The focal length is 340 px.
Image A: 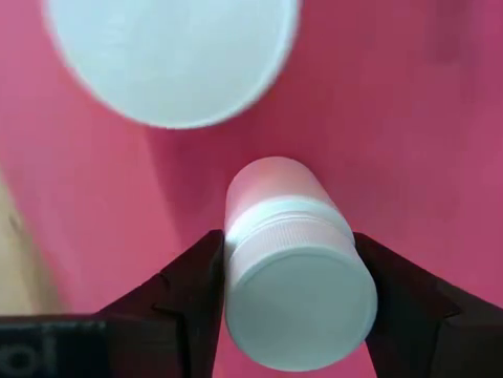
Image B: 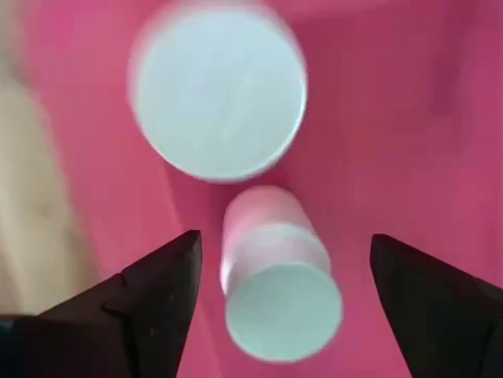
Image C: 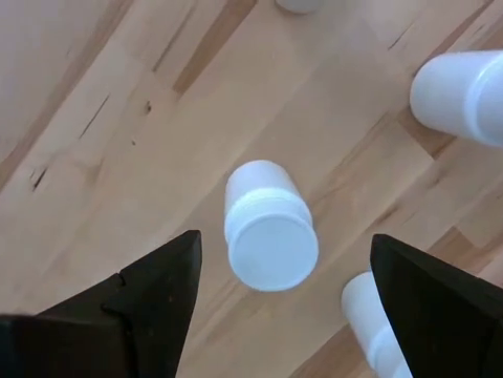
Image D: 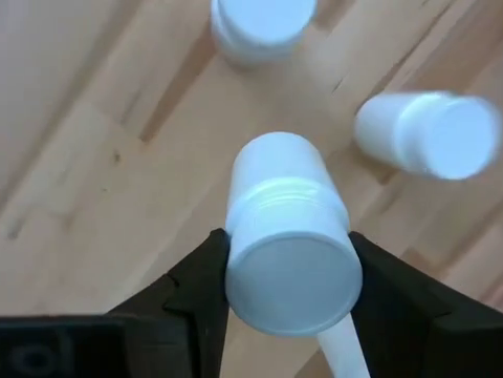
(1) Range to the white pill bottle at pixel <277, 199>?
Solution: 9.5 centimeters.
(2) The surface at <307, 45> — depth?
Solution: 19.3 centimeters.
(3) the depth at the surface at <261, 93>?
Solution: 19.7 centimeters.
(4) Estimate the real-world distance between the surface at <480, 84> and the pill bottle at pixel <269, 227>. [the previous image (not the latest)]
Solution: 10.2 centimeters.
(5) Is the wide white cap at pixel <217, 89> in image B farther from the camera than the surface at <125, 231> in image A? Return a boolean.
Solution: False
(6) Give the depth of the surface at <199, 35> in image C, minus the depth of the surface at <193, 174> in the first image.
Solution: 3.3 centimeters.
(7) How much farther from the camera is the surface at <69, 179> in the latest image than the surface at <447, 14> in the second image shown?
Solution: 4.7 centimeters.
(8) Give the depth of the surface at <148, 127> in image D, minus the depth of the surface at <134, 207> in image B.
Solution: 2.9 centimeters.
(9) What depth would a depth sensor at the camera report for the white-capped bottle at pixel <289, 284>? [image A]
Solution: 7.4 centimeters.
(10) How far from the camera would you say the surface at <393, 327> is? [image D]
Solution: 7.2 centimeters.
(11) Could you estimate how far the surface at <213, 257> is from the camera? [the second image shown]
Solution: 17.4 centimeters.
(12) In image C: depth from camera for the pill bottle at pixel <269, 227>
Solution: 12.8 centimeters.
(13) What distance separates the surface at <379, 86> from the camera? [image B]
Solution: 15.5 centimeters.
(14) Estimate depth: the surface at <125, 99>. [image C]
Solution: 17.7 centimeters.
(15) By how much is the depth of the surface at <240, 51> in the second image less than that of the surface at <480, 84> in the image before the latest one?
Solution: 4.6 centimeters.
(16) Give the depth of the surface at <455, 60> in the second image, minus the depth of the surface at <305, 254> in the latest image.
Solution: 7.1 centimeters.
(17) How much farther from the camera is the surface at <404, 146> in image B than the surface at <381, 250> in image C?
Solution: 6.5 centimeters.
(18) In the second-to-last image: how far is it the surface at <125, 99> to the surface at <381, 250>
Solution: 14.4 centimeters.
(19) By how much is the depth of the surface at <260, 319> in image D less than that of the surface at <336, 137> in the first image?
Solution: 4.3 centimeters.
